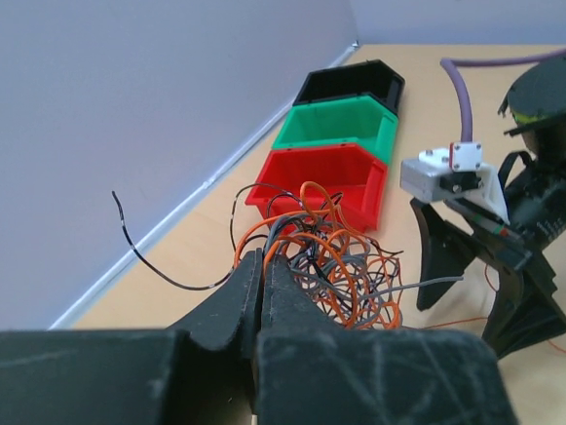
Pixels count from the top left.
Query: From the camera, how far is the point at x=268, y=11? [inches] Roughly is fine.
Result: 30 inches
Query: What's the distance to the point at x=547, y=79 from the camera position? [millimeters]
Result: 268 millimeters
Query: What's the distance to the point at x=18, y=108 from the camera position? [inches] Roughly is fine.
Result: 20 inches
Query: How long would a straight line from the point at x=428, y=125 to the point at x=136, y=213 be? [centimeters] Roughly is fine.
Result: 53 centimeters
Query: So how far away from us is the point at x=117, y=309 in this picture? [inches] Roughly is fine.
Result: 23 inches
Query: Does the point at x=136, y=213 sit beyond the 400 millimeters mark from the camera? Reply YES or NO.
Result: YES
